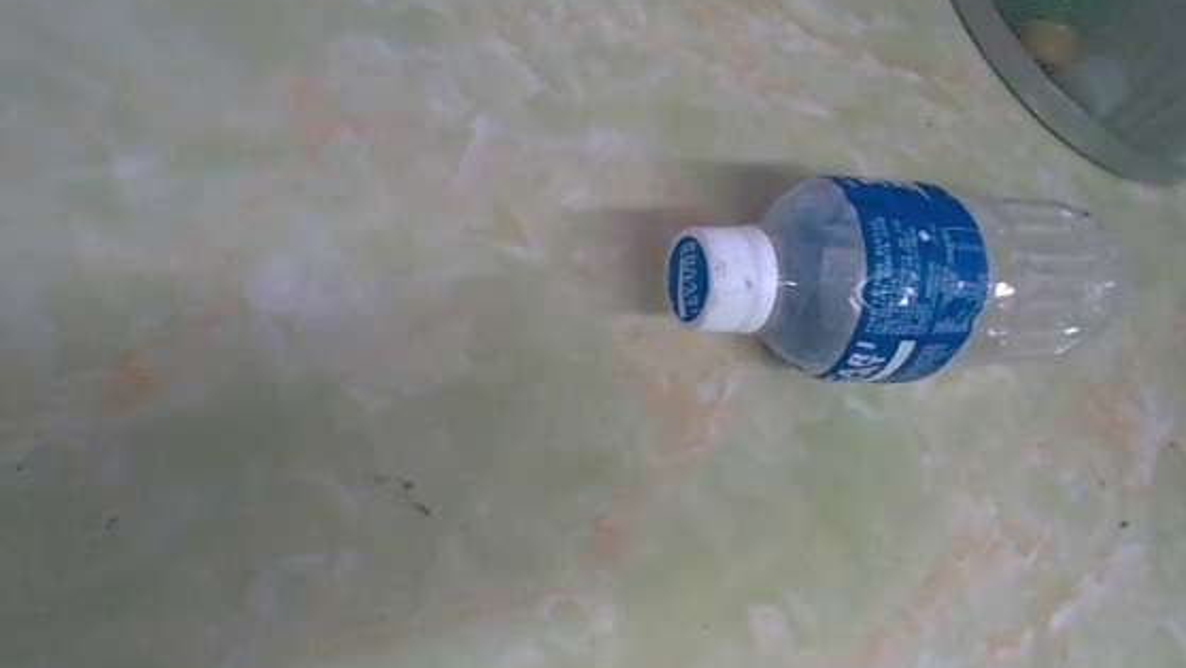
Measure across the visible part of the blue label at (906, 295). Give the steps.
Real span ≈ 5.9 cm
Edges: (901, 380), (914, 184)
Span in the image = √((914 - 901)² + (380 - 184)²) = 196 px
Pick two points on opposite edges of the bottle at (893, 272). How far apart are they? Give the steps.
Real span ≈ 5.9 cm
Edges: (889, 382), (897, 184)
Span in the image = √((897 - 889)² + (382 - 184)²) = 198 px
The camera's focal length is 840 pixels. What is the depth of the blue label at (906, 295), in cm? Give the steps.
Depth = focal length · real span / span in the image = 840 · 5.9 / 196 = 25.3 cm
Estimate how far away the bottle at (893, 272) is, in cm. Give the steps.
Depth = focal length · real span / span in the image = 840 · 5.9 / 198 = 25.0 cm
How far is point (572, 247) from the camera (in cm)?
26.2
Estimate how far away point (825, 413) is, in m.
0.284
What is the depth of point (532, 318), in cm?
24.6
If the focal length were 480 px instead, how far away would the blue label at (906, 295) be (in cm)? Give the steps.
Depth = focal length · real span / span in the image = 480 · 5.9 / 196 = 14.4 cm
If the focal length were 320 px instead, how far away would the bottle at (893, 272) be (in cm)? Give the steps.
Depth = focal length · real span / span in the image = 320 · 5.9 / 198 = 9.5 cm
